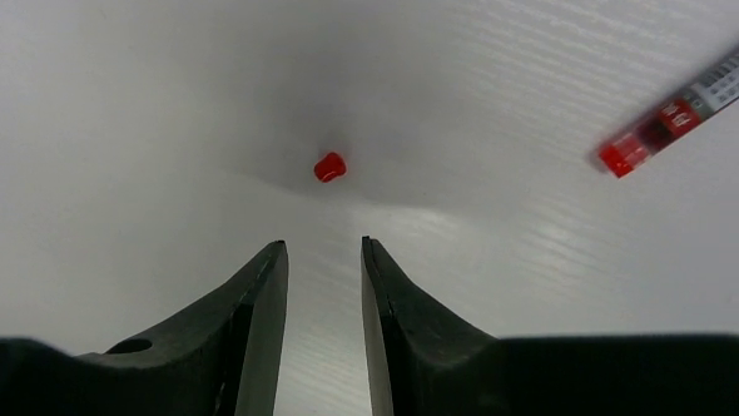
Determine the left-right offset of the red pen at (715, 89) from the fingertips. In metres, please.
0.104 m to the right
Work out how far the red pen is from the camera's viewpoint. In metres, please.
Approximately 0.129 m
